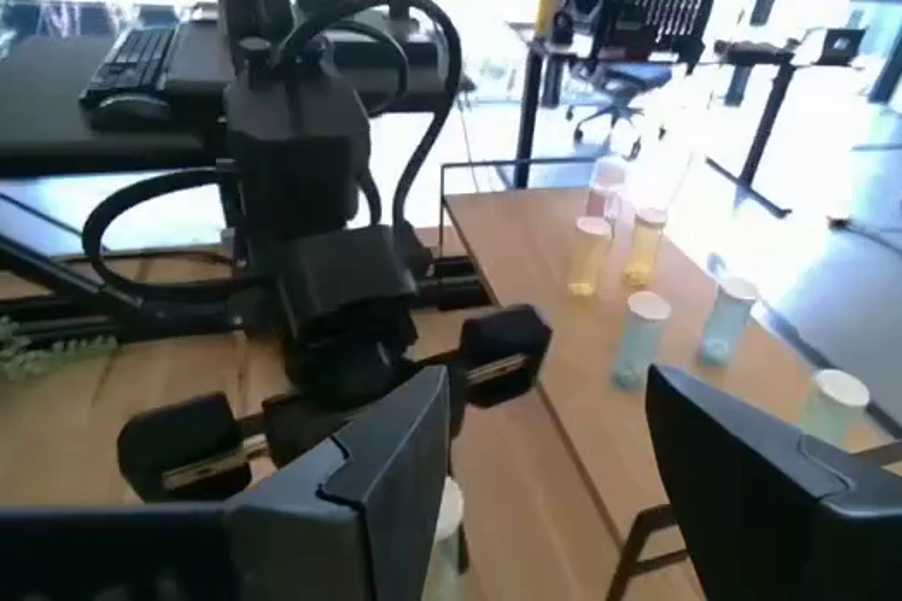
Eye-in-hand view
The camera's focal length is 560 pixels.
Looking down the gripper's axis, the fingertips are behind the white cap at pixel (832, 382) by 0.17 m.
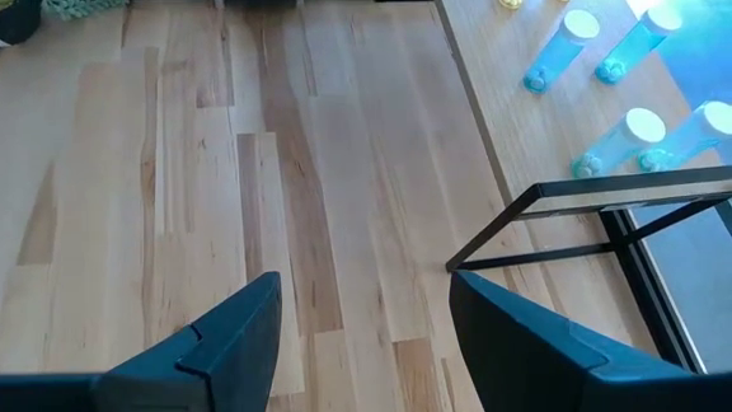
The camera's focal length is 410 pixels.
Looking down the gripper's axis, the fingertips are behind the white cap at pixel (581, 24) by 0.23 m.
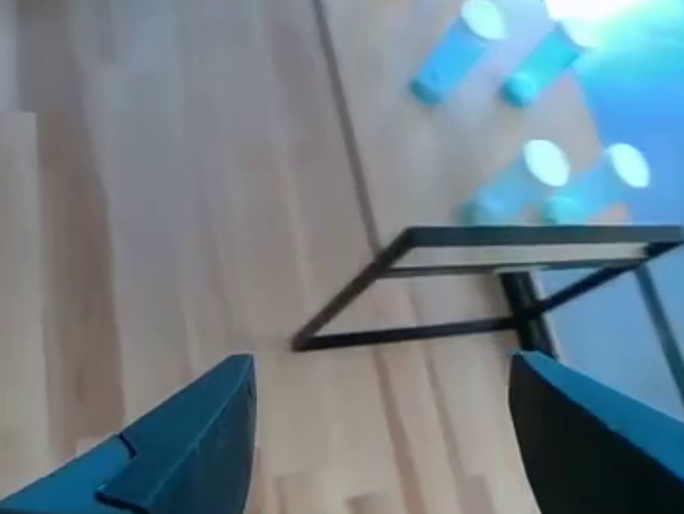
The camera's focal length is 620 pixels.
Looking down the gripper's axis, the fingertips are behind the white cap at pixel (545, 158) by 0.21 m.
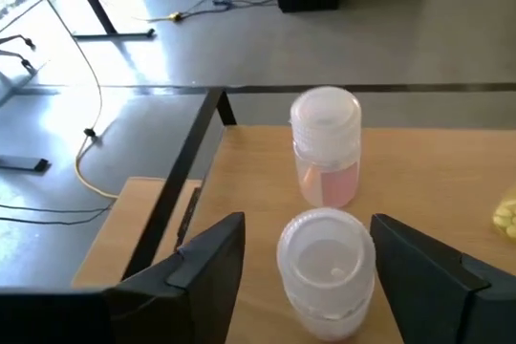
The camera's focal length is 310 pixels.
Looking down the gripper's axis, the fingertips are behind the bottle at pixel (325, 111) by 0.04 m.
